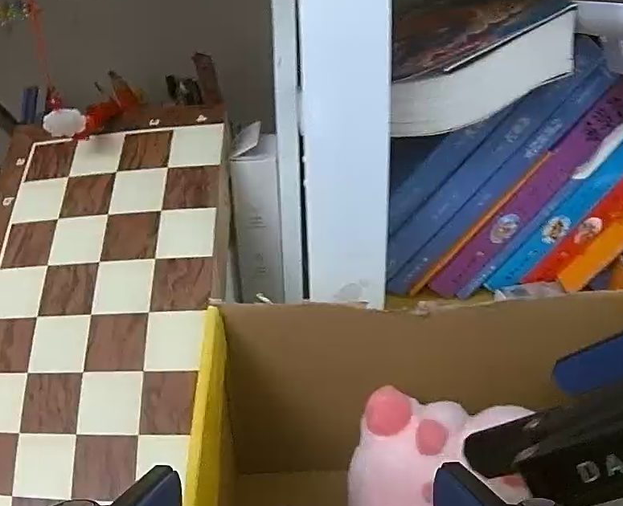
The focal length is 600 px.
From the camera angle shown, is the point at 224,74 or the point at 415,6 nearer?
the point at 415,6

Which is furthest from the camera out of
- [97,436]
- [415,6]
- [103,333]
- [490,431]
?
[415,6]

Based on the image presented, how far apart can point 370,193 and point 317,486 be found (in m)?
0.166

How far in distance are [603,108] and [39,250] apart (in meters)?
0.360

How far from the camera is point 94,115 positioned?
0.350 metres

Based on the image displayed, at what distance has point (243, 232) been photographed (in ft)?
1.262

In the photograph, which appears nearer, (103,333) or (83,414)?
(83,414)

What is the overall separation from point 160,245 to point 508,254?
236 mm

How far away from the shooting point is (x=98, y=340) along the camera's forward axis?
278mm

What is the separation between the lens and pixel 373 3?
0.247 metres

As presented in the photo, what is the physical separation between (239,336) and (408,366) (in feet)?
0.284

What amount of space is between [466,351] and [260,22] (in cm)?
37.6

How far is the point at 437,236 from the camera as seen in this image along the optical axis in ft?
1.315

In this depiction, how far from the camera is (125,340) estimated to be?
27.8 cm

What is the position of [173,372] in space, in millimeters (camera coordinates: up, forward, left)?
(-54, 269, 64)

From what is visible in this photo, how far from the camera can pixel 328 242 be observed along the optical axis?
0.300 m

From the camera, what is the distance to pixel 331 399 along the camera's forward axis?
30.5 cm

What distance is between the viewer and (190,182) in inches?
13.01

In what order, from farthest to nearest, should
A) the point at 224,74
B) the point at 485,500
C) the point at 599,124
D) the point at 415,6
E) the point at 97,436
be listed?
the point at 224,74, the point at 415,6, the point at 599,124, the point at 97,436, the point at 485,500

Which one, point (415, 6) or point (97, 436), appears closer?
point (97, 436)

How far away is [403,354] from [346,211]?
76mm

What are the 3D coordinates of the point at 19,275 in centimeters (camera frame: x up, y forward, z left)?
(-0.8, 30.0, 15.9)

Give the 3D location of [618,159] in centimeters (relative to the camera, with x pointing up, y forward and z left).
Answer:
(7.0, 37.4, -21.1)
